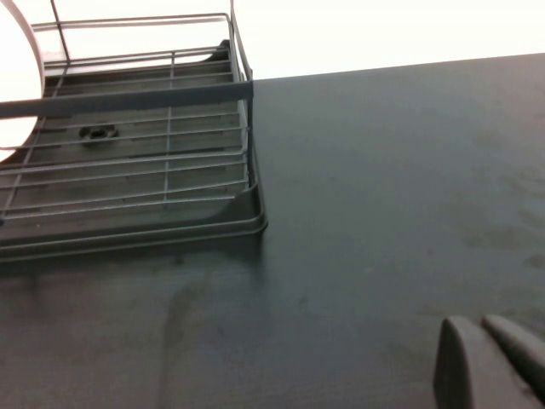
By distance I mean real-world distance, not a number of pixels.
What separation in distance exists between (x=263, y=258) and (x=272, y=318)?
0.177ft

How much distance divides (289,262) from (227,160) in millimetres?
137

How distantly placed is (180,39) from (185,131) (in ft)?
0.563

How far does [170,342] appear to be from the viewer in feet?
1.060

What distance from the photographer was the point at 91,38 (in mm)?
596

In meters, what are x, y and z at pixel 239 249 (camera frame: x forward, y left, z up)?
(0.384, 0.023, -0.025)

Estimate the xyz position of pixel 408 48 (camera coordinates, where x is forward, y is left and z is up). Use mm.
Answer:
(638, -168, 204)

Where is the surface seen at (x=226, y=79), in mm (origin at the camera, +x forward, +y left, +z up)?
(580, 50, 152)

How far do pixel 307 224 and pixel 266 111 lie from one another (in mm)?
172

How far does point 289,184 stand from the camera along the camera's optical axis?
1.443 ft

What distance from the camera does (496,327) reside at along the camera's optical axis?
108mm

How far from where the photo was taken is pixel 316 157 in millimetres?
468

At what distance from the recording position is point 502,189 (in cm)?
43.0

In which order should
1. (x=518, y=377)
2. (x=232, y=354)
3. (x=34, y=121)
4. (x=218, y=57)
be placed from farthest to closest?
(x=218, y=57) → (x=34, y=121) → (x=232, y=354) → (x=518, y=377)

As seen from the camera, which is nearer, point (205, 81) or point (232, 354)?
point (232, 354)

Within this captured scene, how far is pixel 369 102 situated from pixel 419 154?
0.099 metres

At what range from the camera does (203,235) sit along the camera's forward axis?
39.2 centimetres

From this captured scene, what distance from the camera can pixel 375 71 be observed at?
59.0cm

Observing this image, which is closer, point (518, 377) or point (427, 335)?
point (518, 377)

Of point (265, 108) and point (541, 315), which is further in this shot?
point (265, 108)

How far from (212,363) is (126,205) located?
0.537ft

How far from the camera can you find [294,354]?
31.6cm

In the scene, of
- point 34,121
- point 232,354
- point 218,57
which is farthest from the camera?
point 218,57
